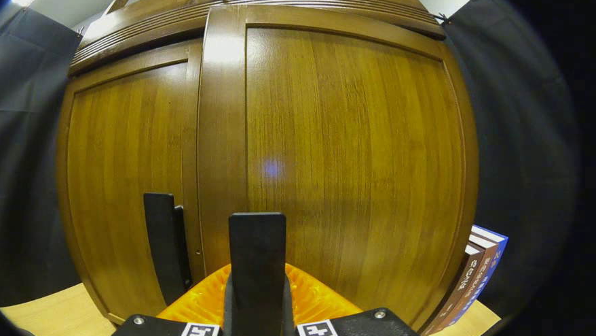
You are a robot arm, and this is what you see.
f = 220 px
Q: Is there a cabinet in this image? Answer yes or no.
A: Yes.
Q: Let me know whether the spot at 208,71 is farther from the camera than 9 cm. Answer yes or no.
A: Yes.
Q: Range to the spot at 377,68? A rough figure will do.
A: From the lens, the spot at 377,68 is about 17 cm away.
